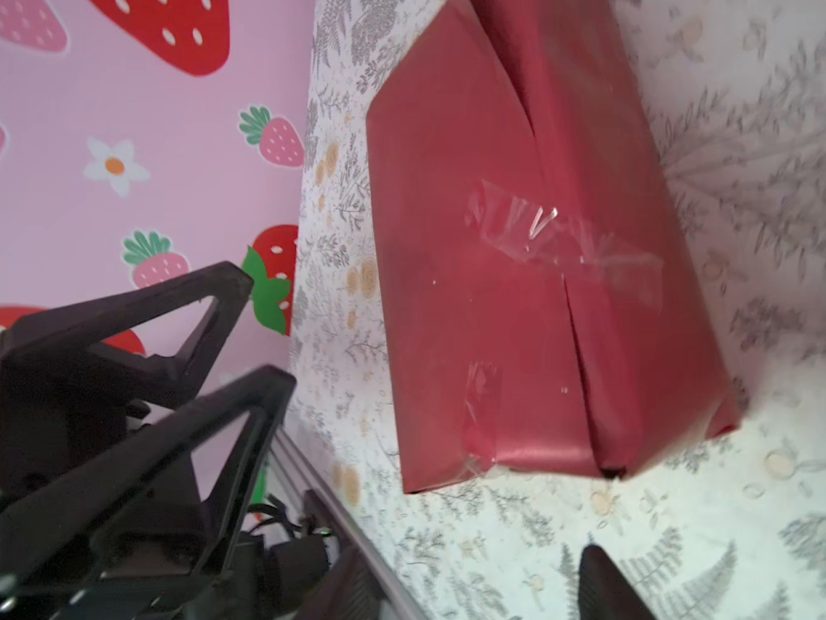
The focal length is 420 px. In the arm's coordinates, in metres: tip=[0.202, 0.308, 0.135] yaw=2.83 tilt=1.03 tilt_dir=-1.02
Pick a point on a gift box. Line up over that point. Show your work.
Gift box: at (556, 362)
Where the gripper would land: (700, 489)
Gap right in the picture ≈ -0.004 m
Gap up in the picture ≈ 0.046 m
Picture right, in the arm's axes = (cos(yaw), sin(yaw)) = (cos(2.83), sin(2.83)) = (-0.952, 0.307)
Picture up, in the arm's axes = (-sin(yaw), cos(yaw)) = (-0.307, -0.952)
Move = gap right * picture right + gap up * picture up = -0.004 * (-0.952, 0.307) + 0.046 * (-0.307, -0.952) = (-0.010, -0.045) m
New position = tip + move = (0.202, 0.308) + (-0.010, -0.045) = (0.192, 0.263) m
Distance to move = sqrt((-0.010)^2 + (-0.045)^2) = 0.046 m
Already lined up (within 0.02 m)? 0.046 >= 0.02, so no
